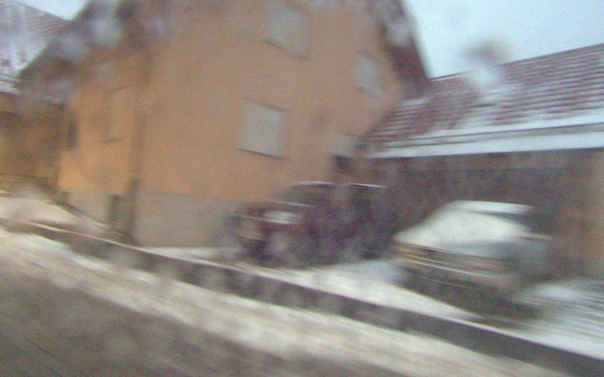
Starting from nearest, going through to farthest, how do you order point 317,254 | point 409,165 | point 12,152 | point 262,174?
point 317,254 → point 262,174 → point 409,165 → point 12,152

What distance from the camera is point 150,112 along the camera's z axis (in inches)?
286

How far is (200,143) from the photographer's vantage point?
25.3 ft

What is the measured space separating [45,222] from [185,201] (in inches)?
123

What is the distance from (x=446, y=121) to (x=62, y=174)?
11859 millimetres

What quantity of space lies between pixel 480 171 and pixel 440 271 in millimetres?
5333

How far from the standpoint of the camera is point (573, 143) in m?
7.65

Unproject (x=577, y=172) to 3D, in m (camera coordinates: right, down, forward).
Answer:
(6.03, -0.35, 8.30)

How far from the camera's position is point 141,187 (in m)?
7.23

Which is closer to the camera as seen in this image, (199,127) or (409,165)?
(199,127)

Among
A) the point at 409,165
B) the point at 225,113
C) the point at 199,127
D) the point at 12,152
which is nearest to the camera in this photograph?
the point at 199,127

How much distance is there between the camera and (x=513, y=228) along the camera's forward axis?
251 inches

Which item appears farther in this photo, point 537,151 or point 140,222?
point 537,151

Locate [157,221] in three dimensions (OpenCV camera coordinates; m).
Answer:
(-2.81, 0.62, 7.02)

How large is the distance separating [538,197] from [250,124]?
7094mm

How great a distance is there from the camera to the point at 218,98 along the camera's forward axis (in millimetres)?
8016

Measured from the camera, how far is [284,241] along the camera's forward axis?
6.19 m

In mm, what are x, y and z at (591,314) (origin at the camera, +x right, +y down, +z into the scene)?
(4141, 1737, 5419)

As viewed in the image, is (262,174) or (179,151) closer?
(179,151)

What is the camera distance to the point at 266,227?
643 cm

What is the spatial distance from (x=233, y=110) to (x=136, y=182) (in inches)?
104

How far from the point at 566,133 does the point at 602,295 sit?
328 cm

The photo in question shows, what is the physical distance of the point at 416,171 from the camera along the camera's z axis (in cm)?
1101
